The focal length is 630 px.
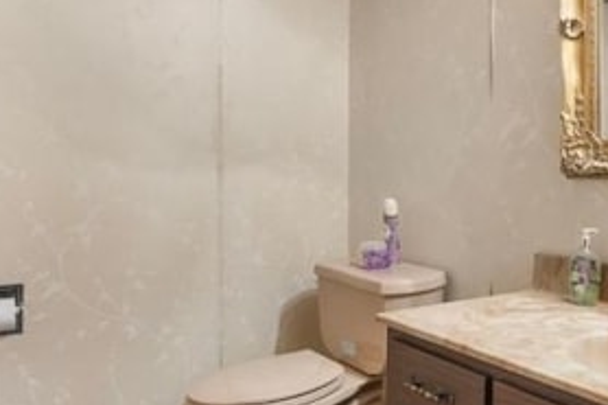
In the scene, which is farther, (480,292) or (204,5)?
(204,5)

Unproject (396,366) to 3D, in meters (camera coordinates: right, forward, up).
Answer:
(0.21, 1.39, -0.36)

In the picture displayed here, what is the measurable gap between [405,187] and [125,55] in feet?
3.38

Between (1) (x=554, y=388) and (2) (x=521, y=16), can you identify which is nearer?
(1) (x=554, y=388)

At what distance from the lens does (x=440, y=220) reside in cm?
206

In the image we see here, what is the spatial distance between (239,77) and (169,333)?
3.05 ft

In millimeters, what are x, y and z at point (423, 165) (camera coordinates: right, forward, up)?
(419, 2135, 130)

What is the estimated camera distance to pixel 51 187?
2.11 m

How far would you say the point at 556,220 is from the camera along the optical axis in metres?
1.63

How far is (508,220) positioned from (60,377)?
4.85 feet

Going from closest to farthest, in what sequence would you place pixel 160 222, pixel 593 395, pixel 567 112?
pixel 593 395
pixel 567 112
pixel 160 222

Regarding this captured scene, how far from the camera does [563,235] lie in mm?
1610

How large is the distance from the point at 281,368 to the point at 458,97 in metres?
1.00

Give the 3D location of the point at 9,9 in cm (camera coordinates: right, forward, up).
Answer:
(-85, 202, 58)

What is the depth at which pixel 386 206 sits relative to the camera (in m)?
2.17

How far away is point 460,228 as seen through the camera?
1.98 metres

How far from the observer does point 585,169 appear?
150cm

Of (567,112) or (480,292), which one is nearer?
(567,112)

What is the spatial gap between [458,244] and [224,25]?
114cm

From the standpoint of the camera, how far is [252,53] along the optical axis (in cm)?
237

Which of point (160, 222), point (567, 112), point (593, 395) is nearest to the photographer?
point (593, 395)

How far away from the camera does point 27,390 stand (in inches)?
83.5

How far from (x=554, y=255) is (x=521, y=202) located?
0.63ft
